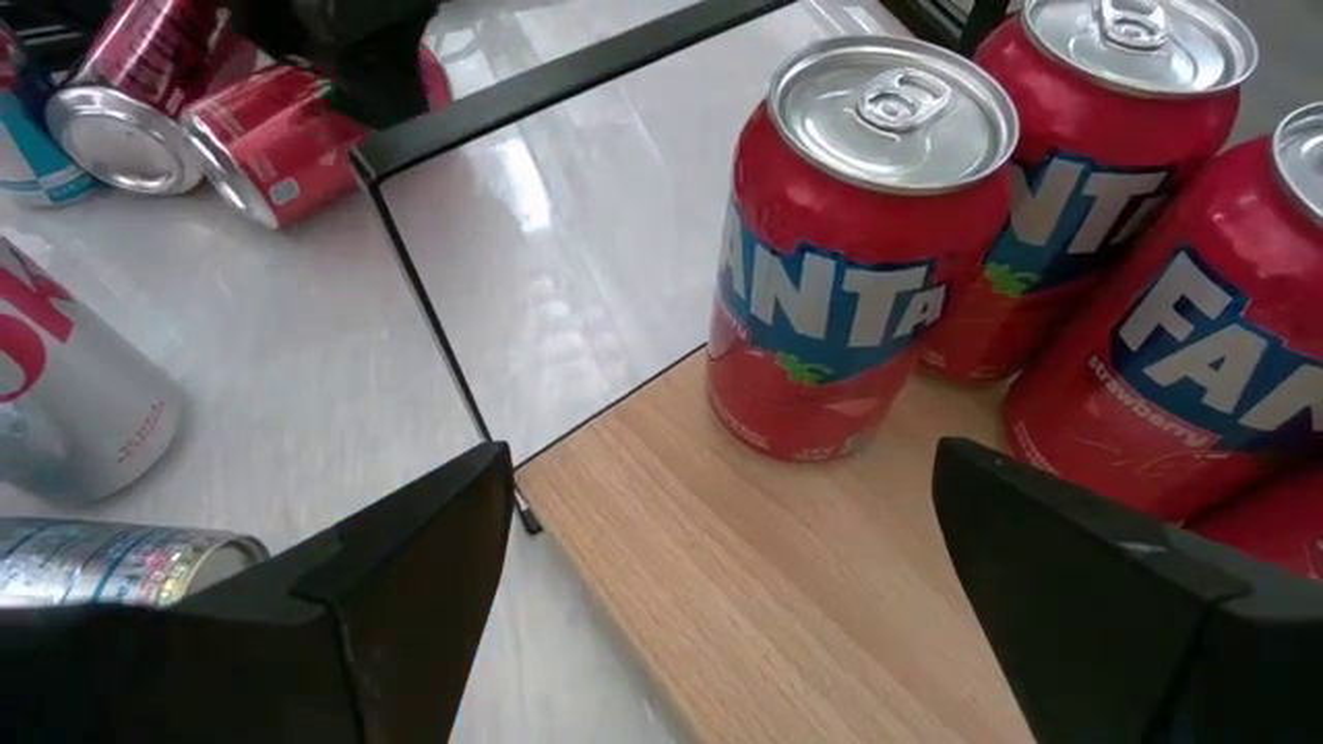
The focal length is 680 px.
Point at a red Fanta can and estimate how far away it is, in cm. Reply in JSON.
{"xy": [871, 203], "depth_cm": 14.1}
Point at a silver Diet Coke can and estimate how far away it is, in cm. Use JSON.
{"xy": [89, 399], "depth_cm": 23.2}
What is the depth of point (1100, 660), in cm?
7.5
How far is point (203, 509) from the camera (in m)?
0.270
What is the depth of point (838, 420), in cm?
20.5
